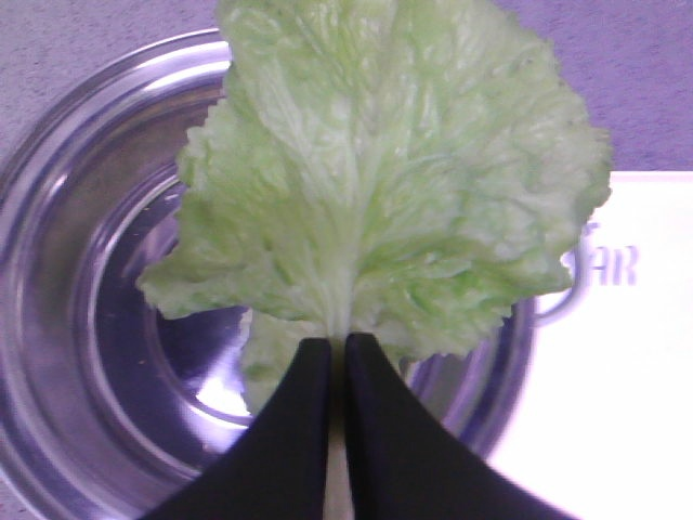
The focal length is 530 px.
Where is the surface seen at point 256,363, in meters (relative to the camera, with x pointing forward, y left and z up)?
(0.139, 0.020, -0.032)

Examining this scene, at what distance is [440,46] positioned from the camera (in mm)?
135

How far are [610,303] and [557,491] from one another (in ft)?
0.42

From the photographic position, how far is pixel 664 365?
362mm

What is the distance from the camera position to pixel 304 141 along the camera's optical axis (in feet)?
0.41

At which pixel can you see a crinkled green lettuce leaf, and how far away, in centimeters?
[379, 174], 12.8 centimeters

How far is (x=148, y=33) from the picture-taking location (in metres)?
0.40

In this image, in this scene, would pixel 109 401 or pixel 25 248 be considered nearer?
pixel 25 248

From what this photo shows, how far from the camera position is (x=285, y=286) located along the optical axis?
0.405 ft

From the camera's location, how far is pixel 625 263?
37.9 centimetres

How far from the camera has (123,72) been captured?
0.782ft

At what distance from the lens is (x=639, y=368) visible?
1.178ft

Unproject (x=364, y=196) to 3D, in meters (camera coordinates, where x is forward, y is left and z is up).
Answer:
(0.126, -0.007, 0.010)

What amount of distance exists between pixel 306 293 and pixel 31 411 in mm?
147

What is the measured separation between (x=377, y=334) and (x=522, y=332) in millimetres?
108

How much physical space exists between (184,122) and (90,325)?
11.2 centimetres

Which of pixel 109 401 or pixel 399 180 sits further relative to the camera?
pixel 109 401

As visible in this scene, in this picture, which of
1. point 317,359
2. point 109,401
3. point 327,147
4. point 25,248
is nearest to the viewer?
point 317,359
